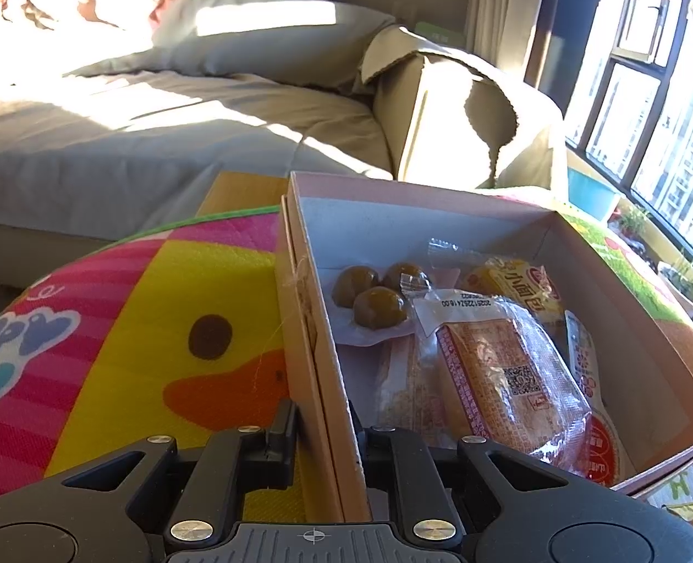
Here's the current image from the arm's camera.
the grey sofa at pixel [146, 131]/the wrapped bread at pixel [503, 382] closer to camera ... wrapped bread
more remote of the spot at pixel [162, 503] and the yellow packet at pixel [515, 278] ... yellow packet at pixel [515, 278]
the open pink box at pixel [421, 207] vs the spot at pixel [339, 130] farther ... spot at pixel [339, 130]
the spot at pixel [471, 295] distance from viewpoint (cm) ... 18.1
